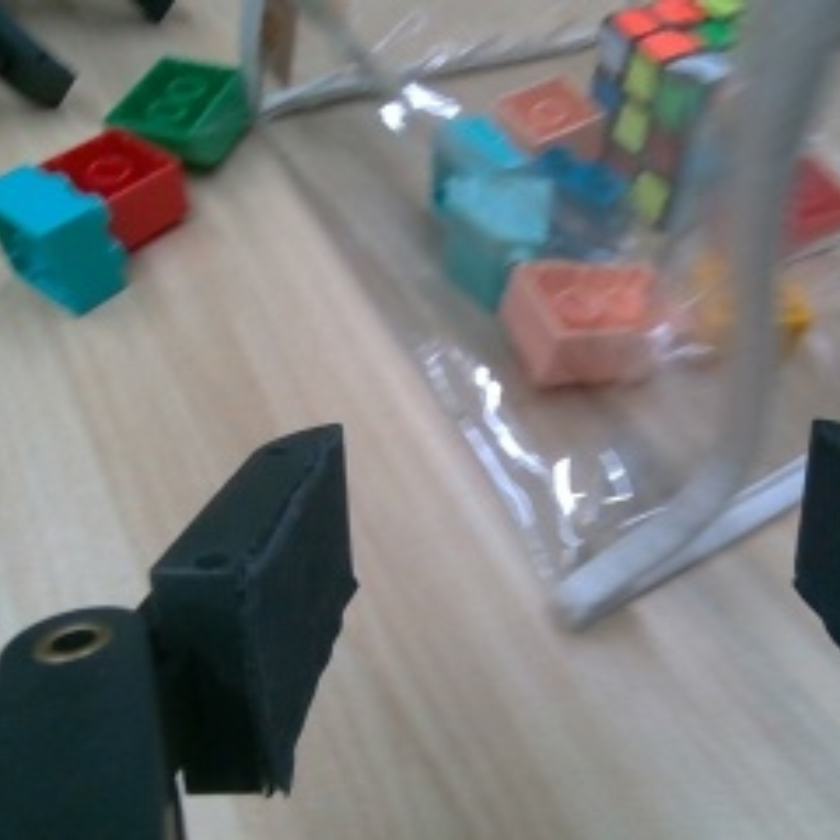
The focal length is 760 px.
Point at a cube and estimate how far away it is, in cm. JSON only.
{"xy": [113, 166], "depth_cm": 24.8}
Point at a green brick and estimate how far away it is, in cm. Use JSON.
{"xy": [187, 110], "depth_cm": 26.8}
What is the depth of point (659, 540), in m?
0.175
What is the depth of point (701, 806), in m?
0.163
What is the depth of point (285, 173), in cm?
28.5
